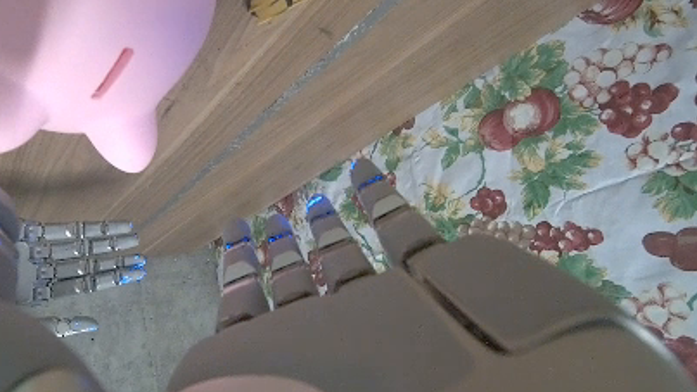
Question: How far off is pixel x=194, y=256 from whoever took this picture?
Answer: 97.2 cm

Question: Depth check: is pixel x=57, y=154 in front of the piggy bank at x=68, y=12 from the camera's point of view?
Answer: no

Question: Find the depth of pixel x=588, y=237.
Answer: 50.8 cm

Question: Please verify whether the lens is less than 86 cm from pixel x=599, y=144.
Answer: yes

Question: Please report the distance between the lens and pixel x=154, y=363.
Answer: 81.2 cm

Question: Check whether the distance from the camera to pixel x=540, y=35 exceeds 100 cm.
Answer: no

